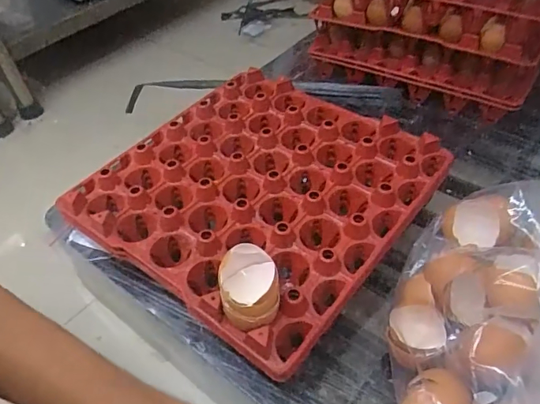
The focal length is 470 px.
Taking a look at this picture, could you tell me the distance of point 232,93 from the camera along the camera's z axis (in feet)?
1.84

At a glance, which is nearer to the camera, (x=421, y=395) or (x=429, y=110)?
(x=421, y=395)

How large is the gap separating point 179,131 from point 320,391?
0.31m

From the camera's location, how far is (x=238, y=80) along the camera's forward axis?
22.73 inches

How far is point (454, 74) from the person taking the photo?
56.7 centimetres

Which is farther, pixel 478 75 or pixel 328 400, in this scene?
pixel 478 75

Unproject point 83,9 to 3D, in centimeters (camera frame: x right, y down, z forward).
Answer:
(-36.4, -37.5, 91.0)

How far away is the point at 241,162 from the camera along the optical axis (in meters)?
0.47

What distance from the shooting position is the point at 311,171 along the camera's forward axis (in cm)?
46.8

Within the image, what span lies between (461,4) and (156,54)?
0.75m

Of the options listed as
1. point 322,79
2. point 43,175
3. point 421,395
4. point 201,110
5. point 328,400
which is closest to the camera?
point 421,395

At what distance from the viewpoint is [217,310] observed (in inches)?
14.09

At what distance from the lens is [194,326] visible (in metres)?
0.42

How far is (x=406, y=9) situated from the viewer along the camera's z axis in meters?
0.54

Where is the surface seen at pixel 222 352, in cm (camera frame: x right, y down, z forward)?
(-4.0, 12.7, 39.4)

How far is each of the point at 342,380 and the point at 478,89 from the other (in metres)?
0.39

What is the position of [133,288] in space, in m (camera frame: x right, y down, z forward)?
(-0.130, 0.083, 0.446)

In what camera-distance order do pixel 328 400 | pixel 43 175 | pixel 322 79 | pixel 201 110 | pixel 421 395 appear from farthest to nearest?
pixel 43 175
pixel 322 79
pixel 201 110
pixel 328 400
pixel 421 395

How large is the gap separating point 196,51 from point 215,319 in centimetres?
81.3

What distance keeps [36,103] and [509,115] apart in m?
0.82

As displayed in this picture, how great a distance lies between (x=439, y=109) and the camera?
23.55 inches

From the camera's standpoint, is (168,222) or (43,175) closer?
(168,222)

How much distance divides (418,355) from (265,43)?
2.717 feet
